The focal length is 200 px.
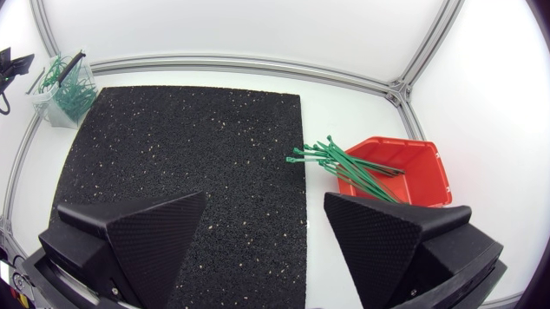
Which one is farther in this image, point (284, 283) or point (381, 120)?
point (381, 120)

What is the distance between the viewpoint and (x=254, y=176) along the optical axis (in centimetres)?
36.3

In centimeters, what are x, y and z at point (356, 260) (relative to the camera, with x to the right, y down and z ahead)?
(3.6, 4.7, 7.3)

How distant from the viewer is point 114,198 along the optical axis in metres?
0.29

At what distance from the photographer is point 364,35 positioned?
43.1cm

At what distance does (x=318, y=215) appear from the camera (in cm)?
35.6

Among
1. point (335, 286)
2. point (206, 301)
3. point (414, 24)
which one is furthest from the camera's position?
point (414, 24)

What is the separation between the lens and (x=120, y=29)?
1.194 ft

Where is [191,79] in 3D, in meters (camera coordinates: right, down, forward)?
(-0.229, -0.205, 0.480)

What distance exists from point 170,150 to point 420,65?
2.342ft

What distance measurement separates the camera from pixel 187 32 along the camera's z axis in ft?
1.41

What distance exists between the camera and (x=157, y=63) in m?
0.47

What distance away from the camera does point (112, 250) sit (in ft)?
0.12

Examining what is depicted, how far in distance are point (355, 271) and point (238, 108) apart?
413 mm

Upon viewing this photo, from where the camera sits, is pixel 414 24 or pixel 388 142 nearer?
pixel 388 142

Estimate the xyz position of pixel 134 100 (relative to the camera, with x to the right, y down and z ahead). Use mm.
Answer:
(-366, -138, 403)

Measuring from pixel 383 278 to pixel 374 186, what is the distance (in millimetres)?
335

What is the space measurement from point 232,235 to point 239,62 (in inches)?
16.93

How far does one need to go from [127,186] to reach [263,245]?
282 millimetres

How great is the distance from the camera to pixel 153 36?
16.60 inches

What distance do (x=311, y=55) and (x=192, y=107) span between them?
14.04 inches

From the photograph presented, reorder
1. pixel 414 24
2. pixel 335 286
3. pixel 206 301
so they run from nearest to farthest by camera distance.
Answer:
pixel 206 301, pixel 335 286, pixel 414 24

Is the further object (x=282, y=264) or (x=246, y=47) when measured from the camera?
(x=246, y=47)
